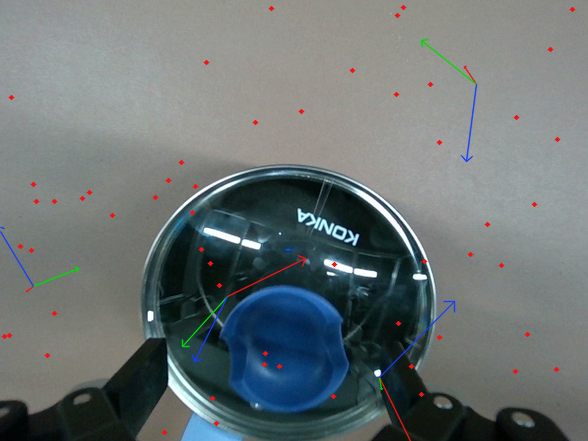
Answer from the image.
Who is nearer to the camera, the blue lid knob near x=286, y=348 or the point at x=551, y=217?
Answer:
The blue lid knob near x=286, y=348
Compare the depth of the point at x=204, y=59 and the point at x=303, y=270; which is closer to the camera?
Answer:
The point at x=303, y=270
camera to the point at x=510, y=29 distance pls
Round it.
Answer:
Around 27cm
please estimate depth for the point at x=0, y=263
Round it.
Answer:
Around 30cm
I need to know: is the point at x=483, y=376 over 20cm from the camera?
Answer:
Yes
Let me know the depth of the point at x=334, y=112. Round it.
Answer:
Around 28cm
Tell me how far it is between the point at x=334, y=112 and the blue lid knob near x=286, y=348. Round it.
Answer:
Around 18cm
